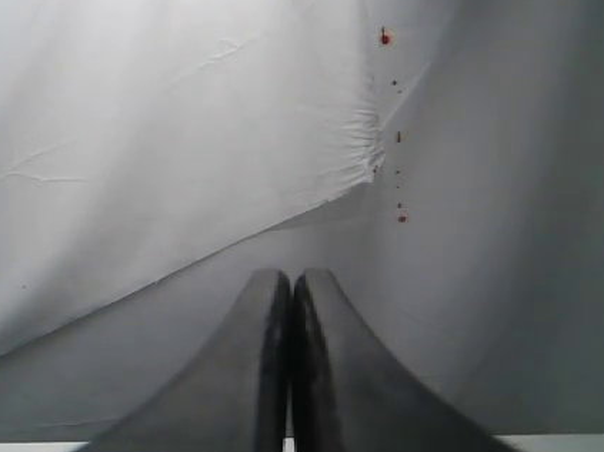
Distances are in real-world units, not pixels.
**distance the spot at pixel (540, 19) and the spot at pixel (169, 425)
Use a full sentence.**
In the real scene, the spot at pixel (540, 19) and the spot at pixel (169, 425) are separated by 0.972 m, point to point.

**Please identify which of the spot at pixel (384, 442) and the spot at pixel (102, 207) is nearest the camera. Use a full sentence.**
Of the spot at pixel (384, 442) and the spot at pixel (102, 207), nearest the camera position is the spot at pixel (384, 442).

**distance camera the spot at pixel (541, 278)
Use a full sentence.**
In camera coordinates, the spot at pixel (541, 278) has a depth of 1.026 m.

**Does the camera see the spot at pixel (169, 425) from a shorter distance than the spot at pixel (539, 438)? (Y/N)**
Y

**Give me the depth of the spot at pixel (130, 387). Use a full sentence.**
The spot at pixel (130, 387) is at a depth of 1.019 m.

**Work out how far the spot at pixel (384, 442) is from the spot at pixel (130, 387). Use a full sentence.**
A straight line from the spot at pixel (384, 442) to the spot at pixel (130, 387) would be 1.005 m long.

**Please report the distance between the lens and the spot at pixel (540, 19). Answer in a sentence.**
The camera's distance to the spot at pixel (540, 19) comes out to 0.935 m.

